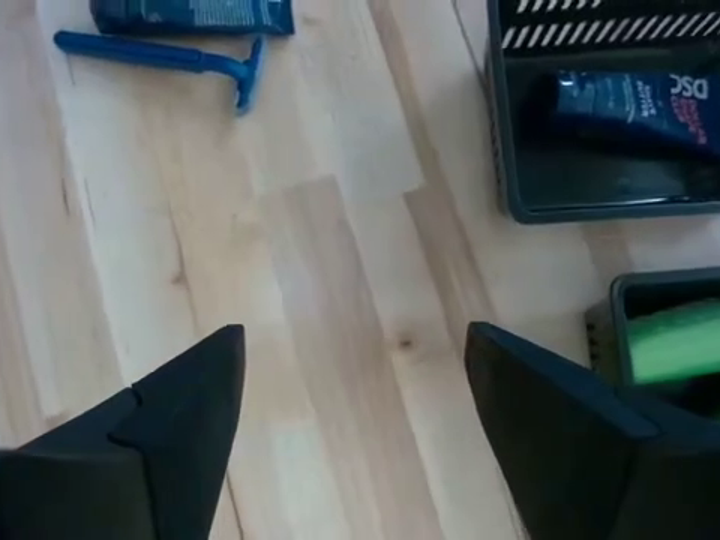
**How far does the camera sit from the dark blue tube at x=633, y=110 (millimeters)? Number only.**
240

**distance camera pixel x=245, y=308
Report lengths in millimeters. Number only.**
245

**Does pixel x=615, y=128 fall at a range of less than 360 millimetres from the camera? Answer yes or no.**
Yes.

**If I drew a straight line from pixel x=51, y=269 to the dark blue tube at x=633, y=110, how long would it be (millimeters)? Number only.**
300

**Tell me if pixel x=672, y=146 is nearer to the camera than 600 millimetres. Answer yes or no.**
Yes.

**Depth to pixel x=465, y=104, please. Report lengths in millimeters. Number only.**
262

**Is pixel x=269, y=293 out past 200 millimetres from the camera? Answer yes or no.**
Yes.

